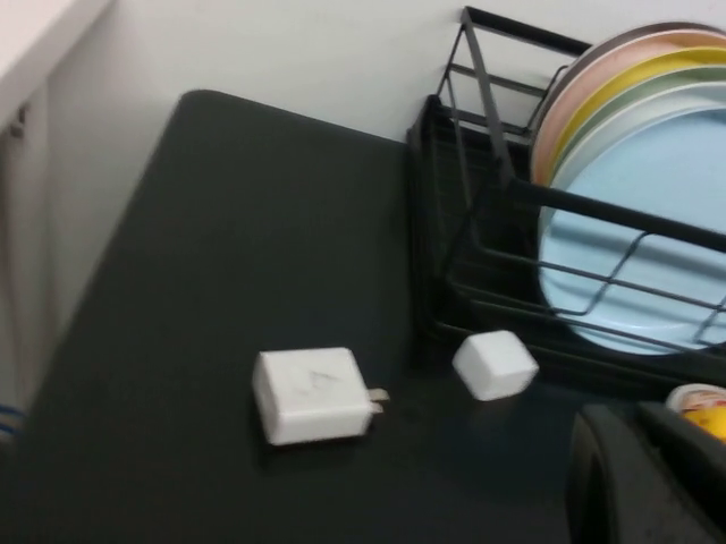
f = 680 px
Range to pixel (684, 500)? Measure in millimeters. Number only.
82

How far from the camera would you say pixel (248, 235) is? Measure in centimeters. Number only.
51.2

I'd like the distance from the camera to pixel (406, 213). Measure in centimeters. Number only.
59.9

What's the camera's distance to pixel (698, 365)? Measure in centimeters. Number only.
50.8

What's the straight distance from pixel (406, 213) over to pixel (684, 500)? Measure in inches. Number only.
20.6

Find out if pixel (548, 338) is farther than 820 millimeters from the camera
No

